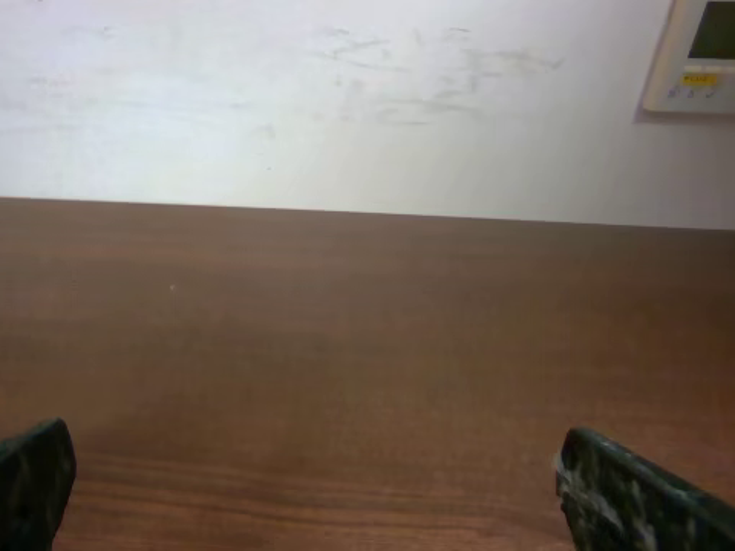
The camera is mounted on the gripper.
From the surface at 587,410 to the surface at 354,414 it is 16.2 cm.
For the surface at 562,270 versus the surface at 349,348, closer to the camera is the surface at 349,348.
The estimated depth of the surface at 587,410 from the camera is 35.7 cm.
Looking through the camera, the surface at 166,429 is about 30.6 cm away.
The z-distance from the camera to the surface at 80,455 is 28.2 cm.
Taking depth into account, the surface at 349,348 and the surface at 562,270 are 26.4 cm apart.
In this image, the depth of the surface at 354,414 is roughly 33.3 cm.
